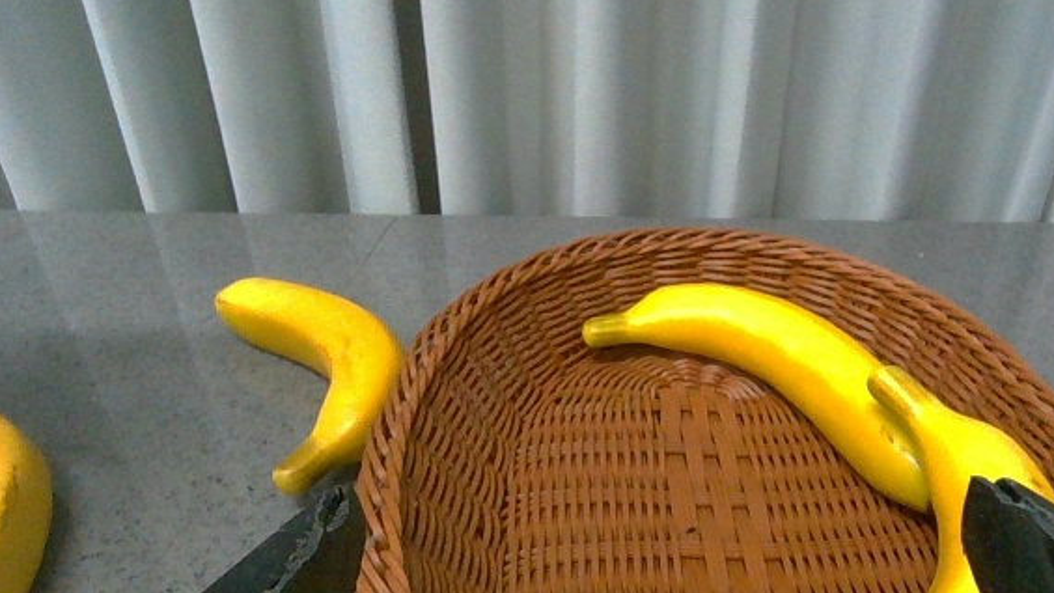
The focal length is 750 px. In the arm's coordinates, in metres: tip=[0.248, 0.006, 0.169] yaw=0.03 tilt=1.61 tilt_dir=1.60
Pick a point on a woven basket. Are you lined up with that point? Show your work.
Woven basket: pixel (624, 556)
Spot straight below the gripper: below the picture
Offset right in the picture ≈ 0.005 m
Offset up in the picture ≈ 0.131 m
Picture right, in the arm's axes = (cos(yaw), sin(yaw)) = (cos(0.03), sin(0.03)) = (1.000, 0.030)
Picture up, in the arm's axes = (-sin(yaw), cos(yaw)) = (-0.030, 1.000)
Move = offset right × picture right + offset up × picture up = 0.005 × (1.000, 0.030) + 0.131 × (-0.030, 1.000) = (0.001, 0.131) m
New position = tip + move = (0.248, 0.006) + (0.001, 0.131) = (0.249, 0.137) m
Length of the move = √(0.001² + 0.131²) = 0.131 m
Lined up (within 0.02 m)? 0.131 ≥ 0.02, so no
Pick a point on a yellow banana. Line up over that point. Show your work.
Yellow banana: pixel (301, 323)
Spot straight below the gripper: below the picture
Offset right in the picture ≈ -0.158 m
Offset up in the picture ≈ 0.269 m
Picture right, in the arm's axes = (cos(yaw), sin(yaw)) = (cos(0.03), sin(0.03)) = (1.000, 0.030)
Picture up, in the arm's axes = (-sin(yaw), cos(yaw)) = (-0.030, 1.000)
Move = offset right × picture right + offset up × picture up = -0.158 × (1.000, 0.030) + 0.269 × (-0.030, 1.000) = (-0.166, 0.264) m
New position = tip + move = (0.248, 0.006) + (-0.166, 0.264) = (0.082, 0.270) m
Length of the move = √((-0.166)² + 0.264²) = 0.312 m
Lined up already (within 0.02 m)? 0.312 ≥ 0.02, so no
